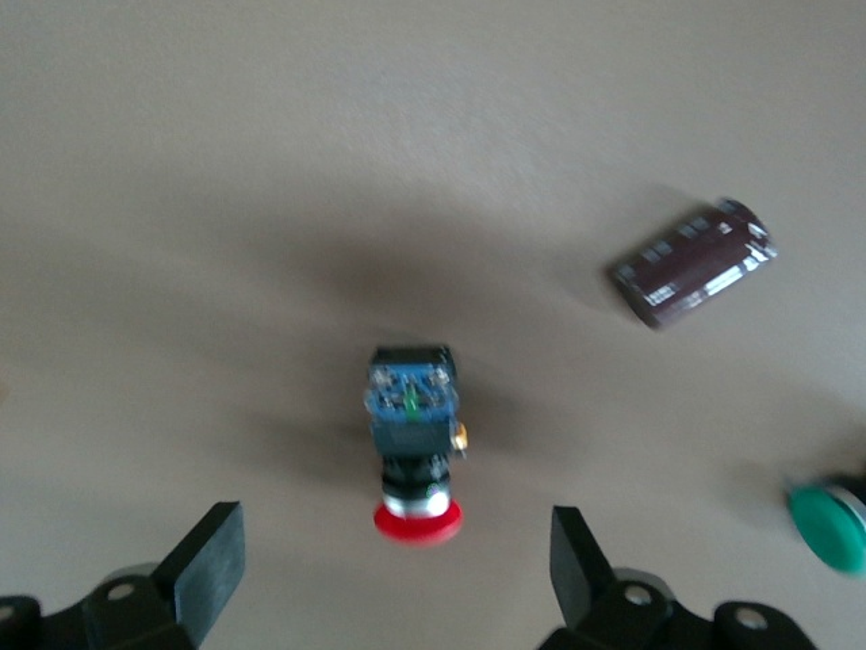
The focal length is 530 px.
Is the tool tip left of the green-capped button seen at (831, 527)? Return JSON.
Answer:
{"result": true}
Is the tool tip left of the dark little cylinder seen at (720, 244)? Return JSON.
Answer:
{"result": true}
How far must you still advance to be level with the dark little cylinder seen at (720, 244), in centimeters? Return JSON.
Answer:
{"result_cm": 4.1}
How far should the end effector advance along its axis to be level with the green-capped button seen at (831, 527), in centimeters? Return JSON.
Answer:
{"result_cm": 6.1}
